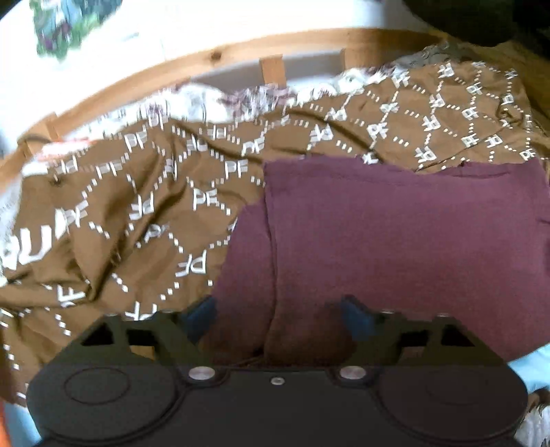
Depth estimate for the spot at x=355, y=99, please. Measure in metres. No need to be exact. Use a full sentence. The camera's distance to the spot at x=355, y=99 comes out to 0.35 m.
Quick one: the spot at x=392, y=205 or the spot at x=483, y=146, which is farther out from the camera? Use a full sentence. Looking at the spot at x=483, y=146 and the spot at x=392, y=205, the one further back is the spot at x=483, y=146.
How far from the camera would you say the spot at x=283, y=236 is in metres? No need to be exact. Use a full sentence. The distance from the camera to the spot at x=283, y=236 is 0.23 m.
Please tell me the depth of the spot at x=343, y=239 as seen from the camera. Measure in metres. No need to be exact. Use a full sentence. The distance between the lens and the spot at x=343, y=239 is 0.22 m.
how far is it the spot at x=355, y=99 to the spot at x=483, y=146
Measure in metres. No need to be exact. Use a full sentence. A string stretched from the spot at x=355, y=99 to the spot at x=483, y=146 would measure 0.22 m.
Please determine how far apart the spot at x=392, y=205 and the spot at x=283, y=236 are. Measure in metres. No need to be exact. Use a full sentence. The direct distance between the spot at x=392, y=205 and the spot at x=283, y=236 works out to 0.12 m.
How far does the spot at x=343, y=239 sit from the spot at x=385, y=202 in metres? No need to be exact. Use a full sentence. As the crow flies, the spot at x=385, y=202 to the spot at x=343, y=239 is 0.07 m.
